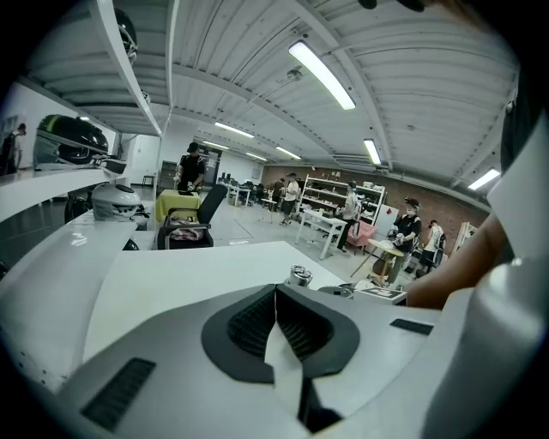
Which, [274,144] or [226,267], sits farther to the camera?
[274,144]

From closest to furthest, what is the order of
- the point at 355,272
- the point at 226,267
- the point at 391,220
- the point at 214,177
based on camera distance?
1. the point at 226,267
2. the point at 355,272
3. the point at 391,220
4. the point at 214,177

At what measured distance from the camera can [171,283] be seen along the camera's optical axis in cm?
29.1

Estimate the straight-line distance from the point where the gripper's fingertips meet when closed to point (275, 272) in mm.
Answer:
404

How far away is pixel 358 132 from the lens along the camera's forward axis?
7.755 ft

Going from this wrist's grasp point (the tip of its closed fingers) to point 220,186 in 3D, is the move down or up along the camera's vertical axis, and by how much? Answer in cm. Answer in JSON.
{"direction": "up", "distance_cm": 38.6}

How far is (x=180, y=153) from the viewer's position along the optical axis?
3.903 metres

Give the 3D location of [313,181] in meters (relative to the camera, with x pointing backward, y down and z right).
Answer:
(-4.815, -1.518, 1.583)

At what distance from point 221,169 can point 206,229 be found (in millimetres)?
4650

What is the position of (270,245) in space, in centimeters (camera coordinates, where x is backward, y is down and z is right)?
(-69.7, 13.9, -1.2)

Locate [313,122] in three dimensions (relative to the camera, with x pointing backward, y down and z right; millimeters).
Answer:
(-2641, -2393, 989)

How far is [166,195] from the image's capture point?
1.617 metres

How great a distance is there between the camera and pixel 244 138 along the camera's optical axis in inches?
177.72

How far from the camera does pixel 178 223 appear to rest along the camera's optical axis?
3.514ft

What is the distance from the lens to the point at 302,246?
2761 mm

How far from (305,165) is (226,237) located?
13.990 feet

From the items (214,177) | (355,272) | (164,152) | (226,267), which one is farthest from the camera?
(214,177)

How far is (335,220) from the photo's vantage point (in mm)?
2270

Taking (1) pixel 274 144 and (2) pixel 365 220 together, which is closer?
(2) pixel 365 220

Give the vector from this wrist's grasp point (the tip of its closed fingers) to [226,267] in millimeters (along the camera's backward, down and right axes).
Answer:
(-325, 118, -176)

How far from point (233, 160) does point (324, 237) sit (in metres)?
4.468

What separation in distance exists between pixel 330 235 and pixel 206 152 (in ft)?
17.877

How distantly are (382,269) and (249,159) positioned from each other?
5.503 metres

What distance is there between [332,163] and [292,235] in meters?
3.269

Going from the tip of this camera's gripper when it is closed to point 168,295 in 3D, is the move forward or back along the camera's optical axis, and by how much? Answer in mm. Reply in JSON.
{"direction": "forward", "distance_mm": 141}

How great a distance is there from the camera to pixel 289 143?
4386 mm

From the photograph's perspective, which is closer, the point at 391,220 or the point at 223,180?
the point at 391,220
